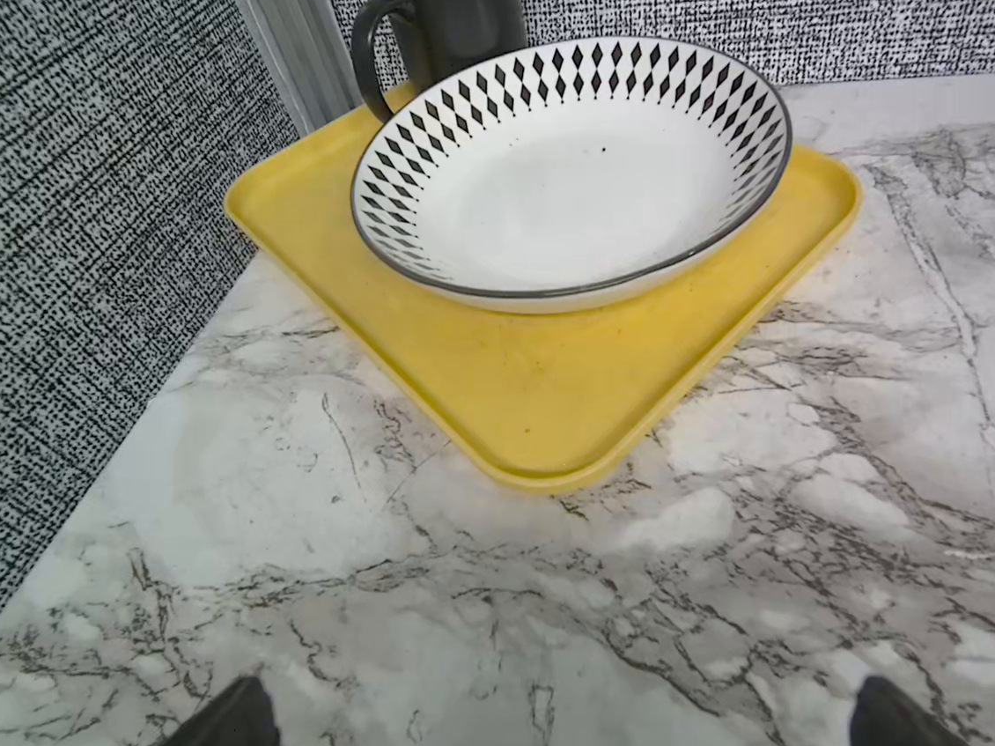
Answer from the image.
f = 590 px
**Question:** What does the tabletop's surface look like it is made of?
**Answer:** marble or a marble-look material

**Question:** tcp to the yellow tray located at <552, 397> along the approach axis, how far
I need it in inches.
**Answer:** 5.4

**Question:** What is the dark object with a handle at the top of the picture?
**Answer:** a mug

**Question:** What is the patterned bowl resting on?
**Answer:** a yellow tray

